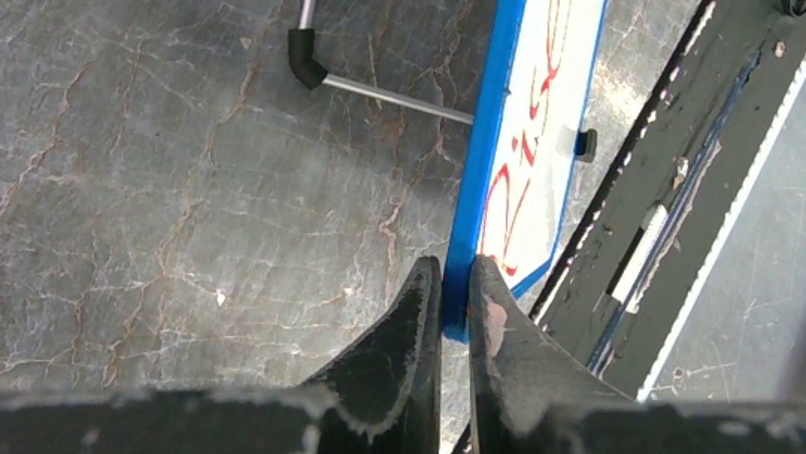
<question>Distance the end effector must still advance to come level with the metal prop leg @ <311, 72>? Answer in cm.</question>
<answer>13.4 cm</answer>
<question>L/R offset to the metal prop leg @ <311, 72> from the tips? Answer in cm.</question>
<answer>Left by 6.2 cm</answer>
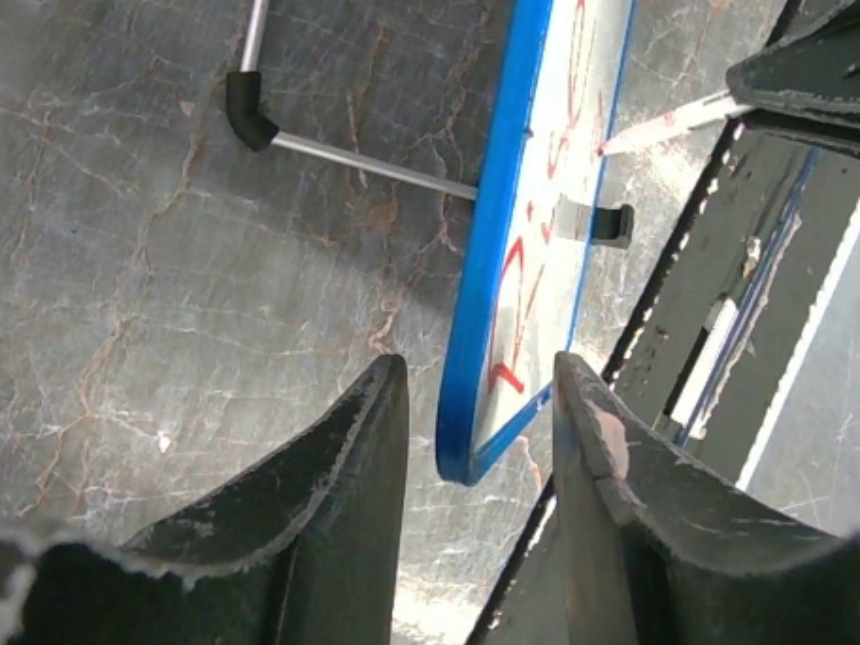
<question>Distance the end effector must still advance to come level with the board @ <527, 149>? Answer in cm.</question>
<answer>1.7 cm</answer>
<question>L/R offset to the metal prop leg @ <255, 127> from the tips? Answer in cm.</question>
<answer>Left by 7.2 cm</answer>
